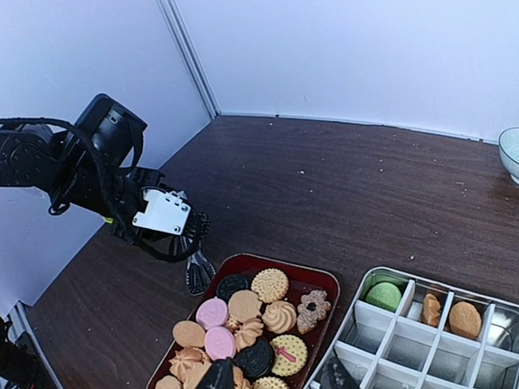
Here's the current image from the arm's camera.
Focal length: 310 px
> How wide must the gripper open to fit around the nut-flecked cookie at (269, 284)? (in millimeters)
About 44 mm.
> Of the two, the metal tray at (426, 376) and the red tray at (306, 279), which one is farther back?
Looks like the red tray.
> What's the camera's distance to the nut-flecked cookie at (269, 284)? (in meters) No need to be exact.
I'd say 0.37 m.
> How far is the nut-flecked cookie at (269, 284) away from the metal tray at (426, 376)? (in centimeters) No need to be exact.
That's roughly 22 cm.
